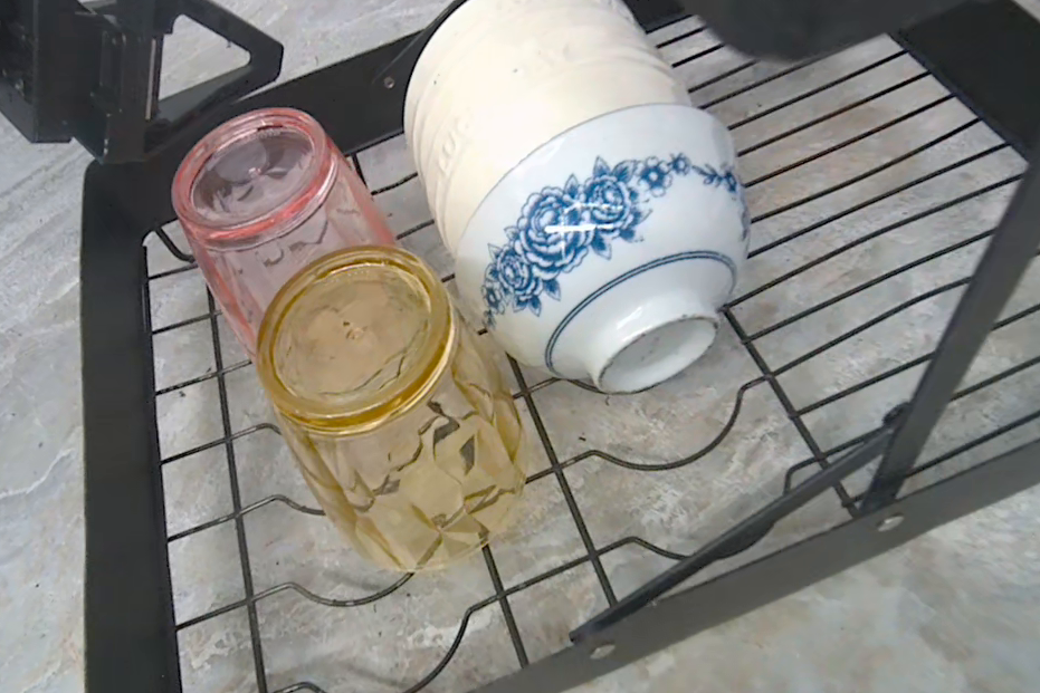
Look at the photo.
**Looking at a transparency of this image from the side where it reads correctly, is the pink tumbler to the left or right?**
left

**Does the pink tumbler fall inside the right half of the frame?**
no

